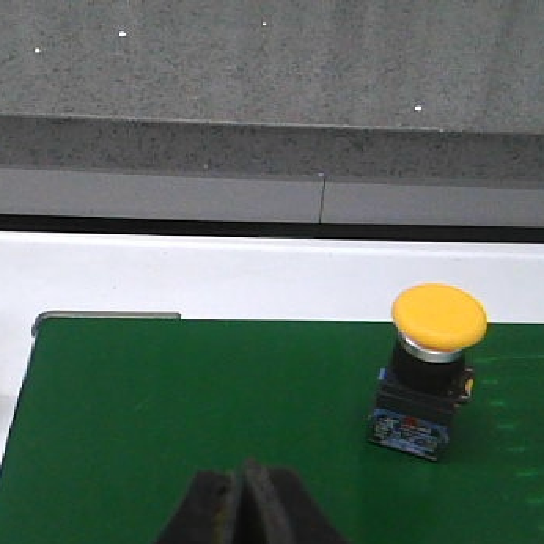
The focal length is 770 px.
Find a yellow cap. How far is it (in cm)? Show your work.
Pixel: (436, 315)
Endpoints: (393, 317), (486, 317)
Apparent span = 486 - 393 = 93 px
True span ≈ 3.7 cm
Distance = focal length · true span / apparent span = 770 · 3.7 / 93 = 30.6 cm
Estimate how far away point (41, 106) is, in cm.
54.1
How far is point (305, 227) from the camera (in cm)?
60.9
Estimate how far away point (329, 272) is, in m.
0.573
